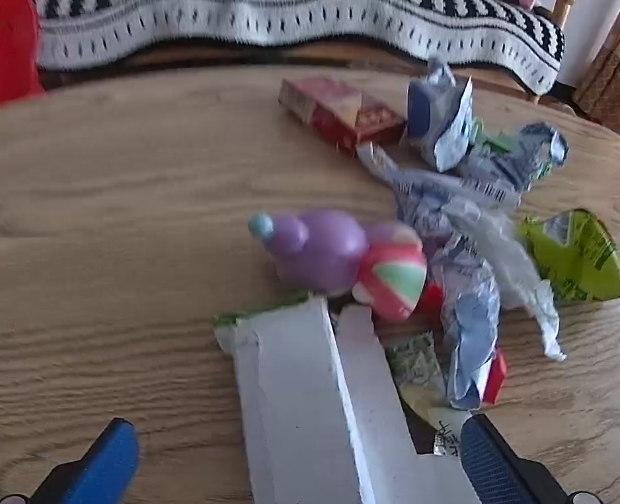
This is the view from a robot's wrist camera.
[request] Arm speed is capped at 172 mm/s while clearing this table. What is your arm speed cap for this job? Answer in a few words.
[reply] 172 mm/s
[request] distance from camera to the point at column 240, row 20?
[reply] 77 cm
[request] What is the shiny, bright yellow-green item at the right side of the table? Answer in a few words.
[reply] A crumpled snack wrapper
[request] Nearer to camera: the green snack bag located at column 575, row 255, or the red box located at column 340, row 110?
[reply] the green snack bag
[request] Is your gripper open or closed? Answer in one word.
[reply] Open
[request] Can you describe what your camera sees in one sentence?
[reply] A wooden table with a purple toy, a white cardboard piece, a small red box and several crumpled wrappers lies in front of my gripper.
[request] What is the distance between the camera and the point at column 270, row 317?
[reply] 15 cm
